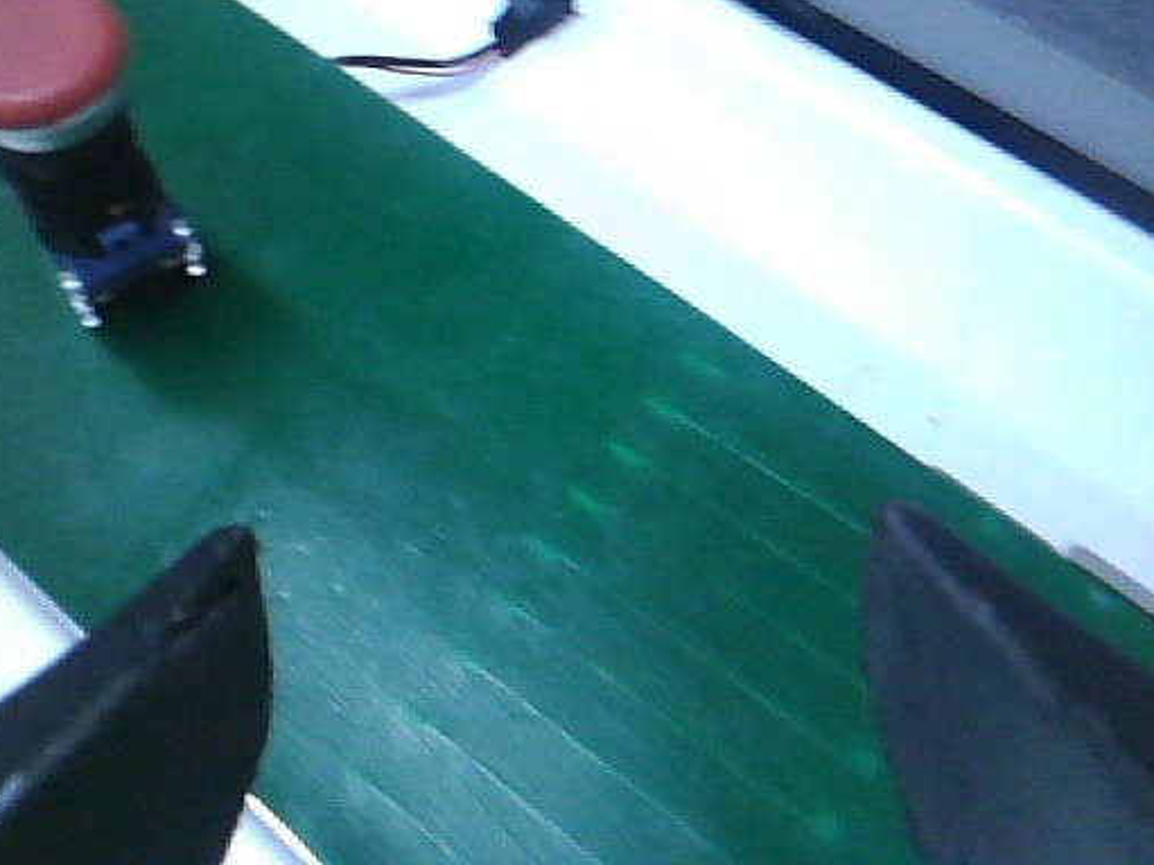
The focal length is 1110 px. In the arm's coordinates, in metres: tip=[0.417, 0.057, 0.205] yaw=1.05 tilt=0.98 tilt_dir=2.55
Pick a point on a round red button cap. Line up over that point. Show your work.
Round red button cap: at (16, 46)
Going straight down, the gripper lands at: (517, 822)
Error right in the image ~ -0.093 m
Error up in the image ~ 0.107 m
Image right, in the arm's axes = (cos(yaw), sin(yaw)) = (cos(1.05), sin(1.05)) = (0.498, 0.867)
Image up, in the arm's axes = (-sin(yaw), cos(yaw)) = (-0.867, 0.498)
Move = error right * image right + error up * image up = -0.093 * (0.498, 0.867) + 0.107 * (-0.867, 0.498) = (-0.139, -0.027) m
New position = tip + move = (0.417, 0.057) + (-0.139, -0.027) = (0.278, 0.030) m
Distance to move = sqrt((-0.139)**2 + (-0.027)**2) = 0.142 m
Lined up already (within 0.02 m)? 0.142 >= 0.02, so no
